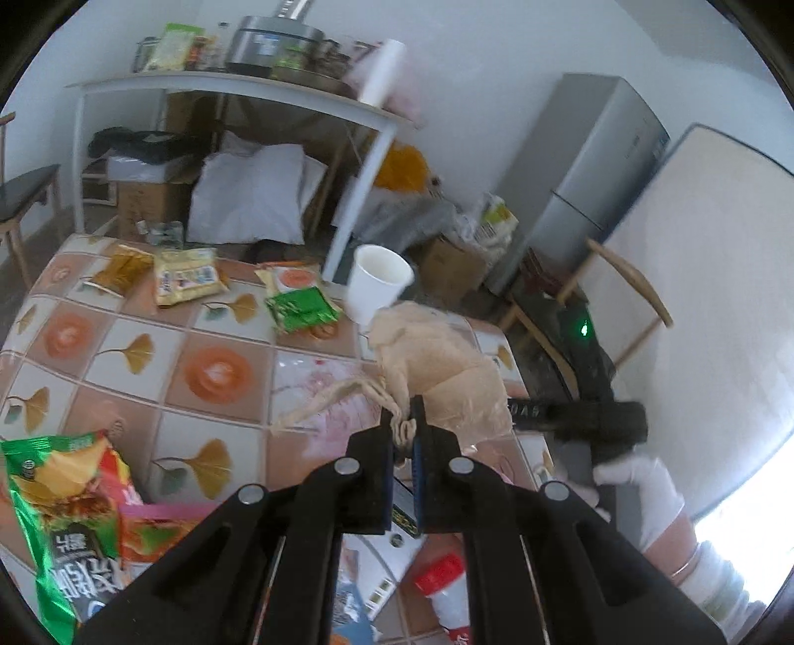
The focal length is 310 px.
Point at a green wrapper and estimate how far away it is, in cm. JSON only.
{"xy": [304, 307], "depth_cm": 31.8}
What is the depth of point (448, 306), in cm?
147.2
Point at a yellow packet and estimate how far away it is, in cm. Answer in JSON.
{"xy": [186, 276], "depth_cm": 28.5}
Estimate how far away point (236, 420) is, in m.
0.228
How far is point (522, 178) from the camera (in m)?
1.604
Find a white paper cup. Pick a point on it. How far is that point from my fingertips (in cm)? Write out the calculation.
Where the fingertips would meet: at (396, 413), depth ≈ 13.1 cm
White paper cup: at (381, 274), depth ≈ 36.7 cm
Ahead = object depth − fingertip depth = 36.7 − 13.1 = 23.6 cm
Right of the fingertips ≈ -1.8 cm
Down from the fingertips ≈ -10.8 cm
Straight-line distance = √(ahead² + right² + down²) = √(23.6² + (-1.8)² + (-10.8)²) = 26.0 cm
